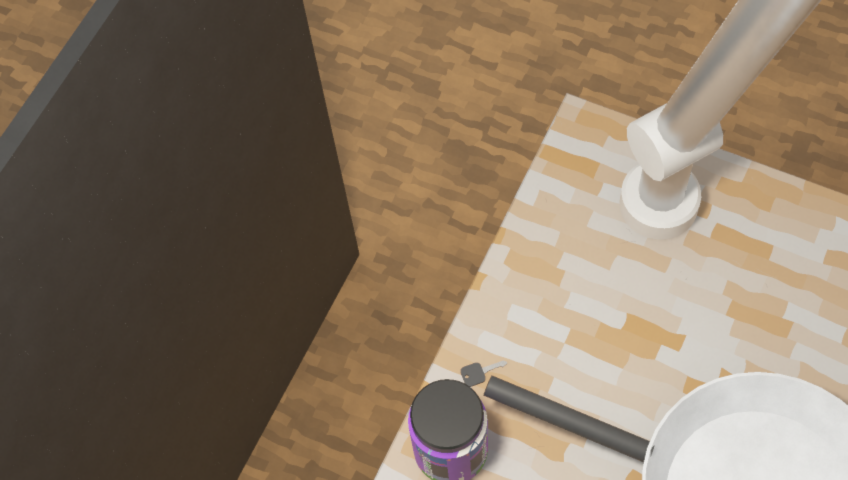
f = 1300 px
Could you check if point (52,217) is closer to the camera than 300 cm?
yep
Is point (17,78) further away from the camera than point (757,401)?
yep
Tell me how far into the scene point (638,174) sits, measured from the camera.
Roughly 141 cm from the viewpoint.
